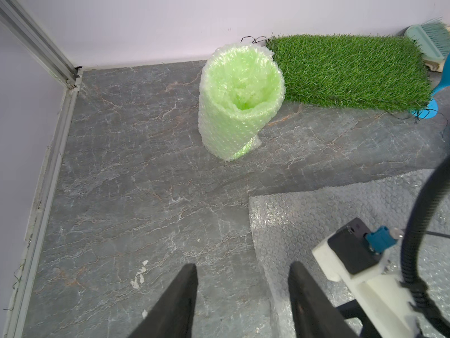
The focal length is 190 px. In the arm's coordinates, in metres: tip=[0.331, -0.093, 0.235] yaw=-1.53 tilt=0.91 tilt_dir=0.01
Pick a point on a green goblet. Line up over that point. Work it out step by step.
Green goblet: at (239, 99)
Going straight down, the gripper lands at: (234, 266)
Error right in the picture ≈ 0.004 m
Error up in the picture ≈ 0.184 m
Picture right, in the arm's axes = (cos(yaw), sin(yaw)) = (cos(-1.53), sin(-1.53)) = (0.041, -0.999)
Picture up, in the arm's axes = (-sin(yaw), cos(yaw)) = (0.999, 0.041)
Move = error right × picture right + error up × picture up = 0.004 × (0.041, -0.999) + 0.184 × (0.999, 0.041) = (0.184, 0.004) m
Goal = tip + move = (0.331, -0.093) + (0.184, 0.004) = (0.515, -0.089) m
Distance to move = √(0.184² + 0.004²) = 0.184 m
Lined up before the move (within 0.02 m)? 0.184 ≥ 0.02, so no
